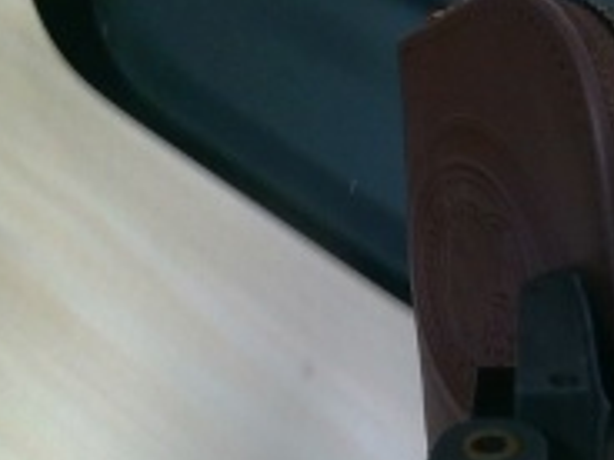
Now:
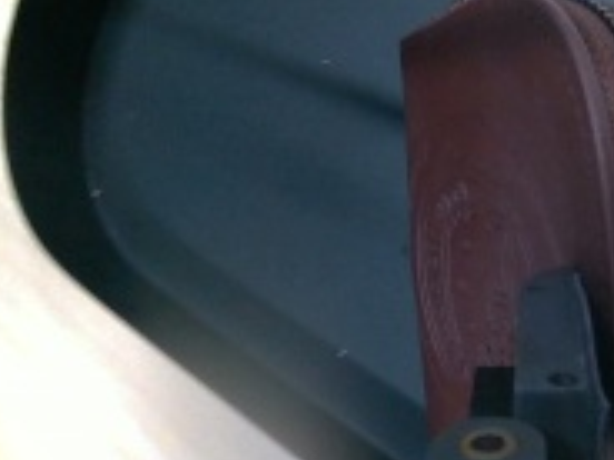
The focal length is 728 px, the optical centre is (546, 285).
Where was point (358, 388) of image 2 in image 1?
[367, 211]
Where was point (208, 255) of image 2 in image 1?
[224, 93]
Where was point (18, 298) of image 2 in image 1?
[16, 120]
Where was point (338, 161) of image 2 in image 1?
[354, 21]
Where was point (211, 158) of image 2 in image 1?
[227, 6]
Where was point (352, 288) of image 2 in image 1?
[363, 130]
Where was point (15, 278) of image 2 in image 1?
[11, 101]
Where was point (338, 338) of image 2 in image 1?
[350, 170]
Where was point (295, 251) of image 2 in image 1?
[310, 96]
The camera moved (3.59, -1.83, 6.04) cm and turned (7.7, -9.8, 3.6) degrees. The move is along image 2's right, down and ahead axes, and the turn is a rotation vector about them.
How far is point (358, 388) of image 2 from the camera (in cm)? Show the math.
Same point in image 1: (367, 211)
Lens distortion: small
Corrected for the turn = (367, 211) rotated by (-7.7, 9.8, -3.6) degrees = (494, 317)
Parallax in x = 494 − 358 = 136 px
Pixels from centre = 494 − 546 = -52 px
Depth = (focal length × move right − pixels from centre × move ahead) / parallax = (728 × 3.59 − (-52) × 6.04) / 136 = (2613.52 − (-314.08)) / 136 = 2927.6 / 136 = 21.5 cm
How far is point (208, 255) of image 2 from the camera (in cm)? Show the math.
Same point in image 1: (224, 93)
Lens distortion: small
Corrected for the turn = (224, 93) rotated by (-7.7, 9.8, -3.6) degrees = (362, 218)
Parallax in x = 362 − 208 = 154 px
Pixels from centre = 362 − 546 = -184 px
Depth = (focal length × move right − pixels from centre × move ahead) / parallax = (728 × 3.59 − (-184) × 6.04) / 154 = (2613.52 − (-1111.36)) / 154 = 3724.88 / 154 = 24.2 cm
